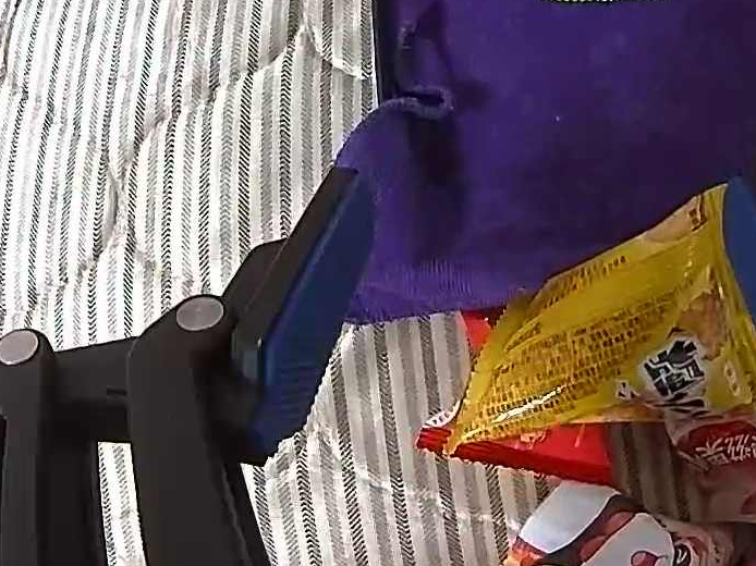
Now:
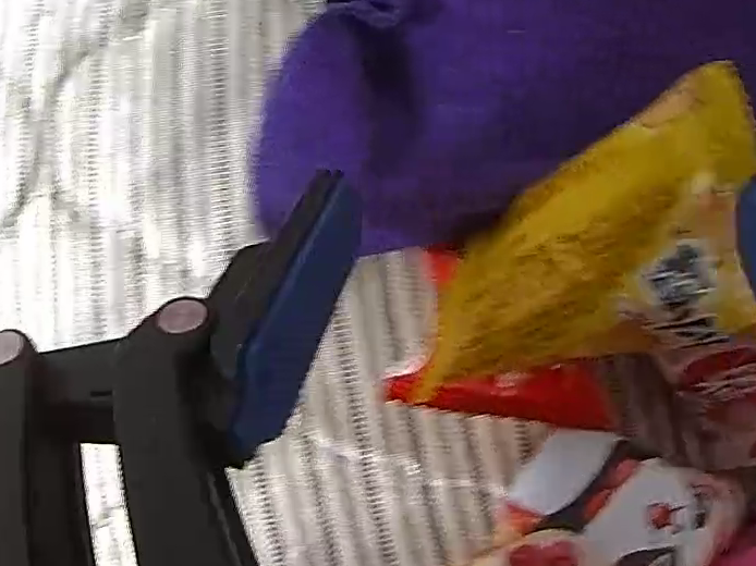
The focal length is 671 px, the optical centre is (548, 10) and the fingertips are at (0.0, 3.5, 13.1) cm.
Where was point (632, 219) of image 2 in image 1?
[635, 319]
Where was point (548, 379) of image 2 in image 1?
[563, 439]
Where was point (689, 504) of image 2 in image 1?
[669, 554]
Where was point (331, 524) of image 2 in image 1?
[364, 544]
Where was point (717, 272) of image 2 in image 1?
[709, 363]
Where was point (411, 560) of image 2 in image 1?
out of view
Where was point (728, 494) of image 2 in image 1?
[712, 546]
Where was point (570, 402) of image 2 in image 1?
[581, 459]
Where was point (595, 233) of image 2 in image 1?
[607, 325]
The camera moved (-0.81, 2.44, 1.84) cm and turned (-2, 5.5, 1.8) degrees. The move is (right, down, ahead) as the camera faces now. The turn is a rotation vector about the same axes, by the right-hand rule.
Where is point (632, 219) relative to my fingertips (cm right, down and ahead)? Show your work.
In image 1: (635, 319)
Lens distortion: too large to triangulate
Depth: about 12.8 cm
Right of the camera = (x - centre x) * depth / focal length = (632 - 548) * 12.8 / 671 = 1.6 cm
Down from the camera = (y - centre y) * depth / focal length = (219 - 10) * 12.8 / 671 = 4.0 cm
From the fingertips = (right, down, depth) - fingertips = (1.6, 4.0, 12.8) - (0.0, 3.5, 13.1) = (1.6, 0.5, -0.3) cm
If I closed now, would that point be between the fingertips? yes
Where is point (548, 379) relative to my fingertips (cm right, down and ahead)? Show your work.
In image 1: (563, 439)
Lens distortion: too large to triangulate
Depth: about 14.4 cm
Right of the camera: about 0.0 cm
Down from the camera: about 8.9 cm
From the fingertips = (right, down, depth) - fingertips = (0.0, 8.9, 14.4) - (0.0, 3.5, 13.1) = (0.0, 5.4, 1.3) cm
If I closed now, would that point be between the fingertips? no
